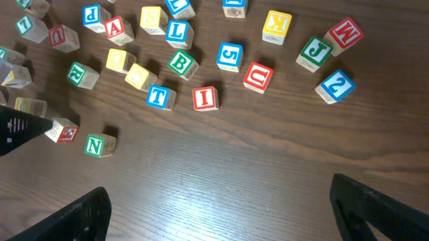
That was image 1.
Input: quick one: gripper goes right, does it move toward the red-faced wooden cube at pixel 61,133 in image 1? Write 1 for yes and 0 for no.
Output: 0
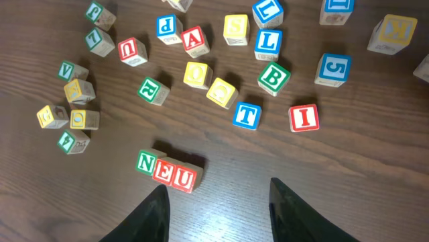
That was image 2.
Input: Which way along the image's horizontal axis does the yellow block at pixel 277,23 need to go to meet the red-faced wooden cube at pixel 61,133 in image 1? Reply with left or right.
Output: Left
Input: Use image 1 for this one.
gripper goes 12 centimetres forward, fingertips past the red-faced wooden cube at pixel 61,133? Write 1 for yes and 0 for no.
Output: 0
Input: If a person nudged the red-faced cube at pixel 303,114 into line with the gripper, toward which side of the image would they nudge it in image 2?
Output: Left
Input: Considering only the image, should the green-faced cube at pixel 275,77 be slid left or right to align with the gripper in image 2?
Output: Left
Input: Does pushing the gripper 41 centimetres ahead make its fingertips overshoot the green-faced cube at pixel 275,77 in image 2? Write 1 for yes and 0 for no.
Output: 1
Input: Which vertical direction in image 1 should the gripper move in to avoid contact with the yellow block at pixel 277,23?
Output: Down
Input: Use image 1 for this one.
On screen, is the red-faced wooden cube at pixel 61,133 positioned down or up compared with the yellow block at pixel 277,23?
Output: Down
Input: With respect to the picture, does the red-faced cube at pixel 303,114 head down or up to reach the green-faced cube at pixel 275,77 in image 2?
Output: Up
